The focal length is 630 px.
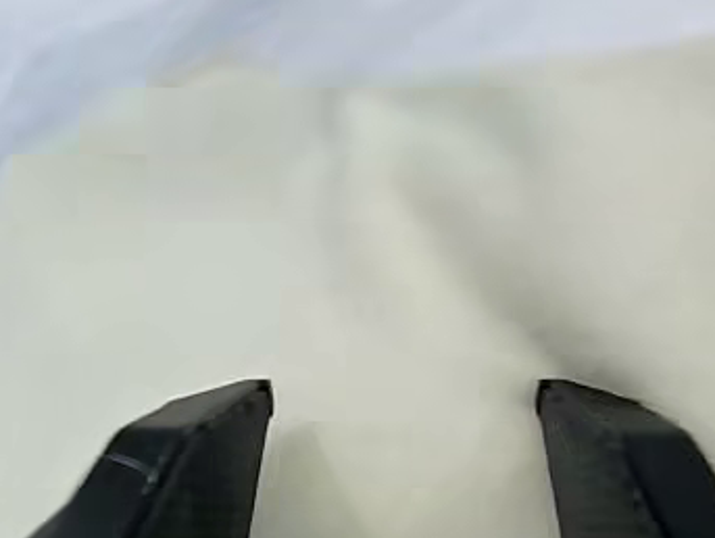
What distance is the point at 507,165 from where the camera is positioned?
119 mm

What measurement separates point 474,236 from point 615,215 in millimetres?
25

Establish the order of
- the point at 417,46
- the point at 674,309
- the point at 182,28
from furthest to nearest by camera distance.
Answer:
the point at 182,28
the point at 417,46
the point at 674,309

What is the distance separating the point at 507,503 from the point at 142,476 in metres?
0.05

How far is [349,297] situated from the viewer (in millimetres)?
123

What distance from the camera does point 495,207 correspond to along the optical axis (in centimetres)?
11.5

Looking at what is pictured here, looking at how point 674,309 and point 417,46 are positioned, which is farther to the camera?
point 417,46

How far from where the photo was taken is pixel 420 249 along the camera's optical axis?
118mm

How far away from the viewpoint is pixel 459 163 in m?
0.12

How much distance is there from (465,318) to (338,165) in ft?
0.18

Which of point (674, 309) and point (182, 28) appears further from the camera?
point (182, 28)

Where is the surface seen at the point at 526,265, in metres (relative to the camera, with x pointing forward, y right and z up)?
(0.106, 0.029, 0.001)

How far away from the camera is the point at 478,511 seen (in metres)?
0.09

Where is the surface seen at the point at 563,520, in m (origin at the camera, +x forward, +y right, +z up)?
(0.080, 0.028, -0.034)

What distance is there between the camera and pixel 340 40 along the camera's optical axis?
191 mm

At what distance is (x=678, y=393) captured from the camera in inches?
3.33

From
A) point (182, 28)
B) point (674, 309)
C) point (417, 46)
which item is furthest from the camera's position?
point (182, 28)

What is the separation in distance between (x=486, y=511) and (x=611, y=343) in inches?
1.25

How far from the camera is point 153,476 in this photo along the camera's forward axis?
0.07 meters

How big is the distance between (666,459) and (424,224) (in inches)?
2.67

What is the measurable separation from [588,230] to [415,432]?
0.142 feet

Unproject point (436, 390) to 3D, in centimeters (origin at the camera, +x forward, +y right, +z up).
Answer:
(10.3, 1.3, -2.0)
